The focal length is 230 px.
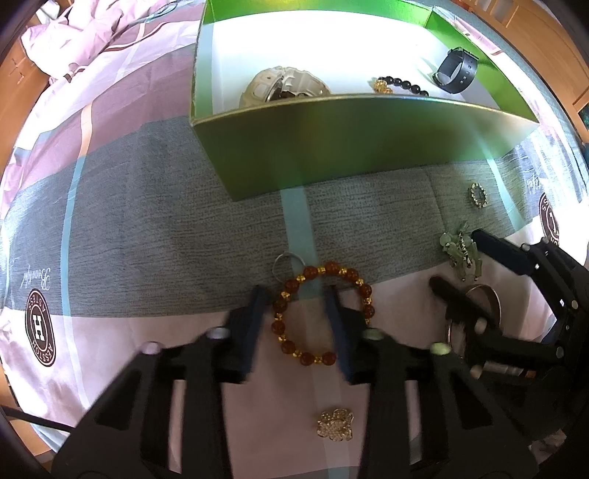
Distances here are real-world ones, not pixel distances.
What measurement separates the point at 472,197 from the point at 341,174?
0.389 feet

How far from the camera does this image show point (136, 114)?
6.08 inches

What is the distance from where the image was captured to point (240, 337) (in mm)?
77

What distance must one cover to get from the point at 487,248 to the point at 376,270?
9.5 cm

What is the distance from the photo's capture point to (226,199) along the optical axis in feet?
0.447

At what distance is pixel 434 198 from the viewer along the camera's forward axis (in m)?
0.142

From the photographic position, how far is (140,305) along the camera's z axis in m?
0.116

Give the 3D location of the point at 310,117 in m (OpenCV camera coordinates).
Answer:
(0.006, -0.045, 0.079)

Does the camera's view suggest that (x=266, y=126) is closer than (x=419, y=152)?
Yes

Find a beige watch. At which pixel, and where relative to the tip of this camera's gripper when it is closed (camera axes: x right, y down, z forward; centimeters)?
(283, 86), offset (-0.7, -13.5, 0.0)

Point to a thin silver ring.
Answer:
(285, 264)

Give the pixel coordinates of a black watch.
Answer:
(457,70)

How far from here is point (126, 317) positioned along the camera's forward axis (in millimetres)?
113

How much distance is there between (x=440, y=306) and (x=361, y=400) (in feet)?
0.262

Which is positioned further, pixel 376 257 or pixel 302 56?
pixel 302 56

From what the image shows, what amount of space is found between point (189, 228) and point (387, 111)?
0.126m

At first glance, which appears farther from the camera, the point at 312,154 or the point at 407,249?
the point at 407,249

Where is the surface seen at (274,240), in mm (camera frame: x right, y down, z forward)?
(-12, 3, 131)

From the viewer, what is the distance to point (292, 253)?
0.129 m

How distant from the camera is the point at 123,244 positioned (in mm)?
125

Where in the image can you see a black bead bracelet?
(401,84)

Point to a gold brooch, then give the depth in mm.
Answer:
[336, 423], 98 mm

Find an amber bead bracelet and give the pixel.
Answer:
(324, 313)
